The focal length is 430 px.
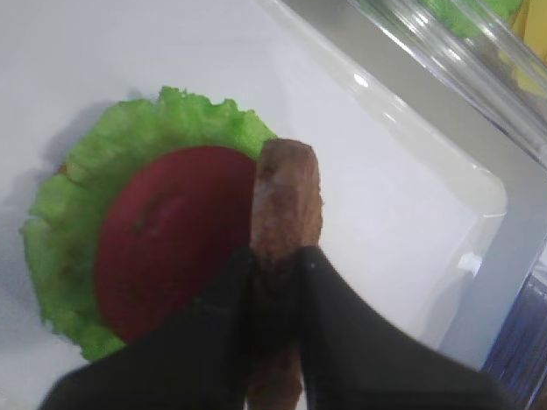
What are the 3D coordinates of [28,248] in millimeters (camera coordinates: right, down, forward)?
(-92, 16, 164)

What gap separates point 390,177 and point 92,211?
15.2 cm

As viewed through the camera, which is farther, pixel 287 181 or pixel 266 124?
pixel 266 124

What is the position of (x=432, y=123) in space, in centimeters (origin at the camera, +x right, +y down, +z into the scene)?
(9.0, -4.7, 24.2)

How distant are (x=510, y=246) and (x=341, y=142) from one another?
0.12 meters

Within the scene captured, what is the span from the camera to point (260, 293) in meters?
0.11

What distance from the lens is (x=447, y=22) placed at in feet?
0.57

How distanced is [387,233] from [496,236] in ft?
0.25

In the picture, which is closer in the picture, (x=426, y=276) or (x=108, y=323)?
(x=108, y=323)

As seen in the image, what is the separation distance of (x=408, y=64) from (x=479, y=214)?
0.10m

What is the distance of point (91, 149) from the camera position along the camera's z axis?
17.4 cm

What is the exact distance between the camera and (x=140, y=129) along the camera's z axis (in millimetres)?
182

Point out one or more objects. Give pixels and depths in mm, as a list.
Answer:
- brown patty (287, 201): 108 mm
- tomato disc (175, 249): 155 mm

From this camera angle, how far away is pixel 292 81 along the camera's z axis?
21.5 centimetres

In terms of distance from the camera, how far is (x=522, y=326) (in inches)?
8.95

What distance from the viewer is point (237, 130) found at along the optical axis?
0.643 feet

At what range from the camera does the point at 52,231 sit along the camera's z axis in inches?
6.49

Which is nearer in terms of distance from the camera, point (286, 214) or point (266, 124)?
point (286, 214)
